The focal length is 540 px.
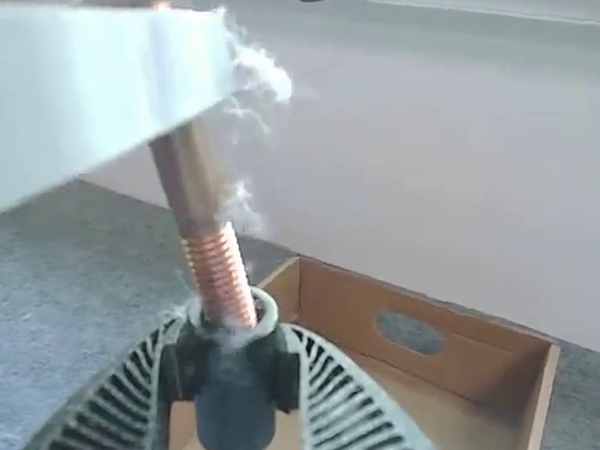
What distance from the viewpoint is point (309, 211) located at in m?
0.525

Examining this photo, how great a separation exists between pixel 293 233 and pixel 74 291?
21.1 cm

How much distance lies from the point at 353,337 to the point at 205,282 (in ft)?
1.090

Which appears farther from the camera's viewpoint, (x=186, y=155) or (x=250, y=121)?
(x=250, y=121)

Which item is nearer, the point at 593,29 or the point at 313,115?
the point at 593,29

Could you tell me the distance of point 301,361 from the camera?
0.107 meters

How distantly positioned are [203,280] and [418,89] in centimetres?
35.4

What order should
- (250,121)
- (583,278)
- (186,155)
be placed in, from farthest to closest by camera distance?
(250,121), (583,278), (186,155)

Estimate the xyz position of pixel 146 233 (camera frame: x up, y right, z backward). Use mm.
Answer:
(-9, -166, -589)

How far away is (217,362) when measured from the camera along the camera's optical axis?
10.7 centimetres

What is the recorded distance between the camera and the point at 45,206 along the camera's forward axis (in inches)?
24.99

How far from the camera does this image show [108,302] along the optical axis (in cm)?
47.8

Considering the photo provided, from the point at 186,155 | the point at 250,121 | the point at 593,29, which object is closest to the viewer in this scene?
the point at 186,155

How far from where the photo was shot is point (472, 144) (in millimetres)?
419

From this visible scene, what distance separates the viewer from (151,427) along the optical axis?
0.090 metres

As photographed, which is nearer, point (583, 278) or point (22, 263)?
point (583, 278)

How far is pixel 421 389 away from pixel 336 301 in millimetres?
88

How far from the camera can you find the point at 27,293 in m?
0.483

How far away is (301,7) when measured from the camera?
44.1cm

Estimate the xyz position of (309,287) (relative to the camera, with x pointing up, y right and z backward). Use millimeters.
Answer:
(-49, 8, -424)

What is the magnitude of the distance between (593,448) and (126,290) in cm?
38.6

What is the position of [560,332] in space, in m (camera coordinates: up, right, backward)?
(-0.089, 0.215, -0.451)

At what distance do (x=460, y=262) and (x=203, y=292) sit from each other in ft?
1.295
